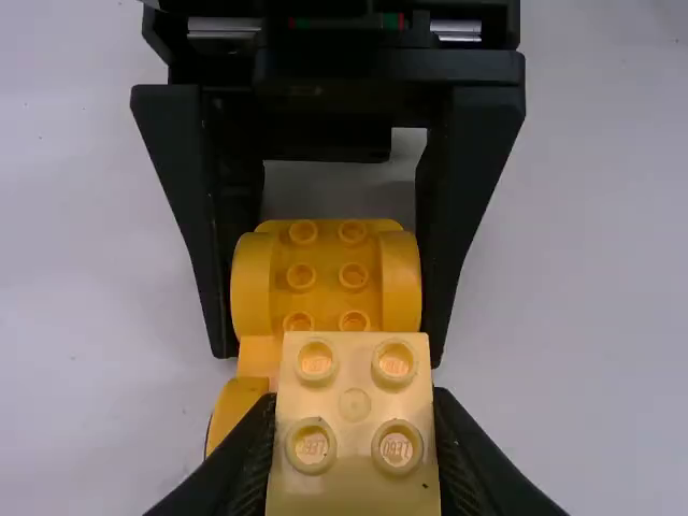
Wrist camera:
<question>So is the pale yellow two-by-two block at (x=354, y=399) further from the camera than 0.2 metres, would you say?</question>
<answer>no</answer>
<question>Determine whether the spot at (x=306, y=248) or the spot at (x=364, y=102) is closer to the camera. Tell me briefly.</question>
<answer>The spot at (x=364, y=102) is nearer the lens.</answer>
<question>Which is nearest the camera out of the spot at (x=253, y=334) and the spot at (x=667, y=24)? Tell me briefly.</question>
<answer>Looks like the spot at (x=253, y=334).</answer>
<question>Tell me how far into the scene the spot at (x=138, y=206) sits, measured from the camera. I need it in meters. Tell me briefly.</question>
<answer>It's about 0.17 metres away.</answer>
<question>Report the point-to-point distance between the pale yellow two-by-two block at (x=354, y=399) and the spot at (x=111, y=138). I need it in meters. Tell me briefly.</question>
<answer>Approximately 0.18 metres.</answer>
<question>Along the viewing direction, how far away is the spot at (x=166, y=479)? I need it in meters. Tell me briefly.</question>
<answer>Roughly 0.12 metres.</answer>
